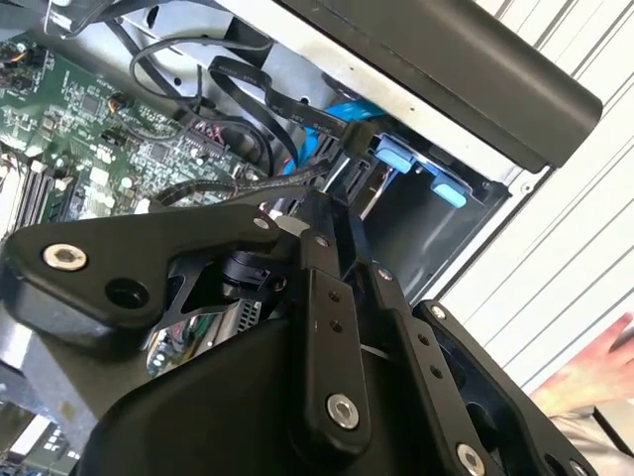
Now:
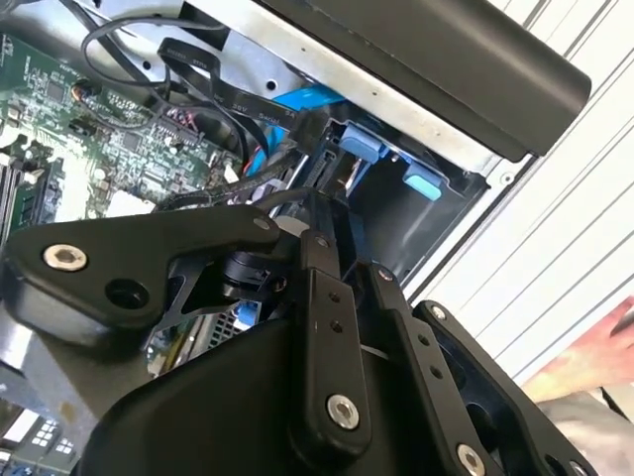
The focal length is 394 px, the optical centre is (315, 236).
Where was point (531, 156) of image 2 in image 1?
[549, 167]
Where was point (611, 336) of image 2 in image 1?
[610, 352]
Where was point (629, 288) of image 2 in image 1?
[627, 303]
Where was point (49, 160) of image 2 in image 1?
[77, 168]
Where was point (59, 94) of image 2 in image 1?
[94, 107]
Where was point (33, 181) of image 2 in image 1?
[62, 188]
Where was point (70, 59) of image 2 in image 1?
[106, 74]
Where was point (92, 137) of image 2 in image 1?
[122, 147]
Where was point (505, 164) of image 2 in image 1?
[526, 174]
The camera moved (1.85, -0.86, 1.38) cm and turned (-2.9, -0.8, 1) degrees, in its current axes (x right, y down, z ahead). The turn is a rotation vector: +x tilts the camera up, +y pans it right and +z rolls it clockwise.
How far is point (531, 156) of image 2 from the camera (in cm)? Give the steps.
In image 1: (549, 167)
Lens distortion: small
Without the rotation = (549, 167) rotated by (2.9, 0.8, -1) degrees = (558, 141)
Disparity in x = 558 − 531 = 27 px
Pixels from centre = 558 − 315 = 243 px
Depth = (focal length × move right − pixels from centre × move ahead) ÷ disparity = (394 × 1.85 − 243 × 1.38) ÷ 27 = (728.9 − 335.34) ÷ 27 = 393.56 ÷ 27 = 14.6 cm
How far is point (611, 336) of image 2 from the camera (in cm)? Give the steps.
In image 1: (610, 352)
Lens distortion: small
Without the rotation = (610, 352) rotated by (2.9, 0.8, -1) degrees = (617, 327)
Disparity in y = 327 − 336 = -9 px, too small to triangulate
Estimated depth ≈ 49.2 cm
